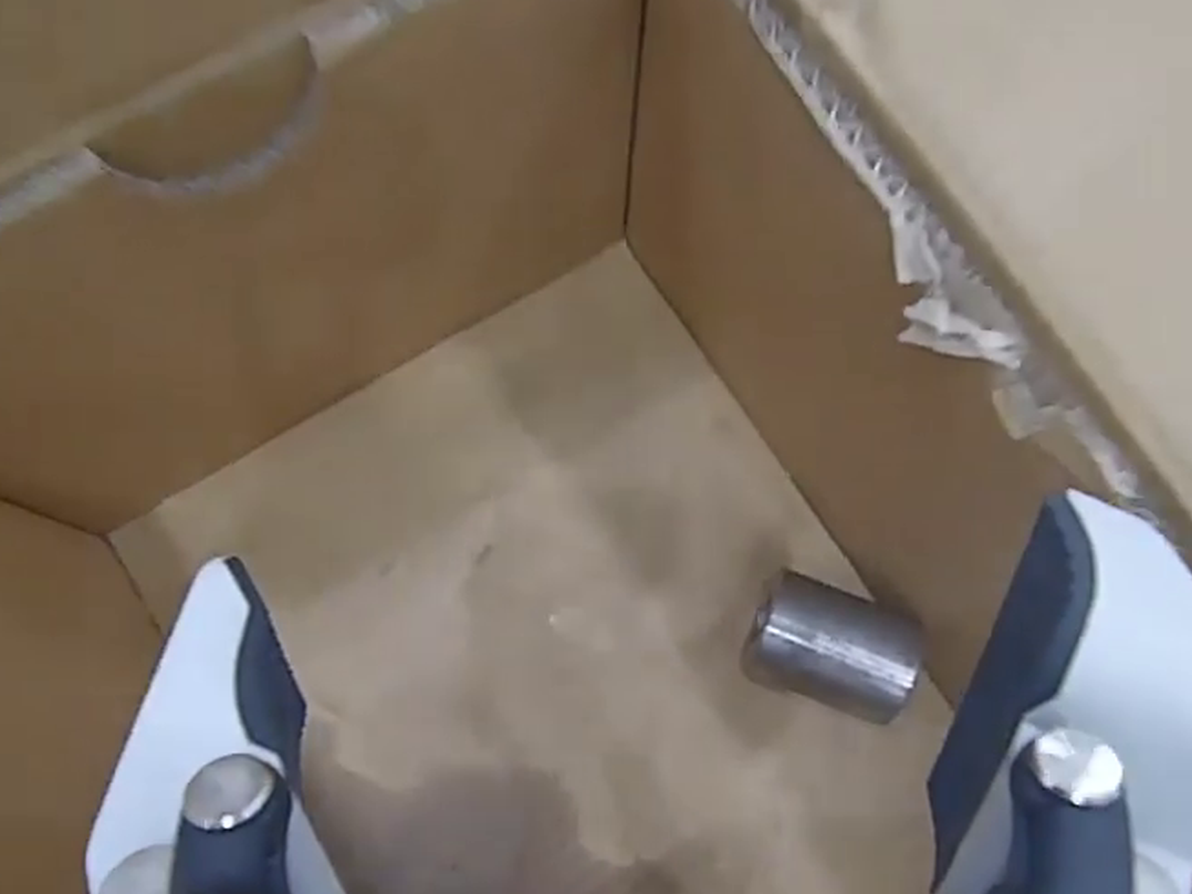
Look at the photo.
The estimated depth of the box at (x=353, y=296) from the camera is 10.8 inches.
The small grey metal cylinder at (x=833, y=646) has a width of 1.4 inches.
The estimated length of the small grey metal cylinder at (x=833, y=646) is 2.3 inches.
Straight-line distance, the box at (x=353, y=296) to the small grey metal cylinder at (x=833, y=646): 7.4 inches.
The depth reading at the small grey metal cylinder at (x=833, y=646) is 11.2 inches.
